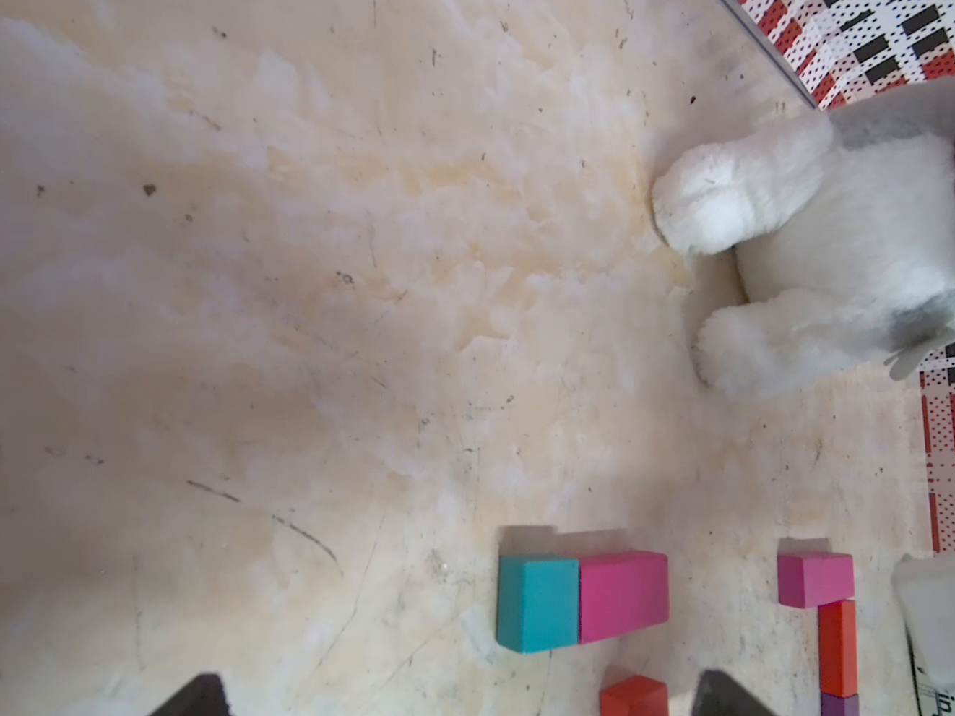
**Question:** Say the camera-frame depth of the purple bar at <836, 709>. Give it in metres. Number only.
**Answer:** 0.331

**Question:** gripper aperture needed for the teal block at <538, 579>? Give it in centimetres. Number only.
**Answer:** 3.2

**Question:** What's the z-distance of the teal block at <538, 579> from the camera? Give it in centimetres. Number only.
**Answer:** 17.6

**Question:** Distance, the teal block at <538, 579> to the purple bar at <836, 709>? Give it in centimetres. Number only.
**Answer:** 30.7

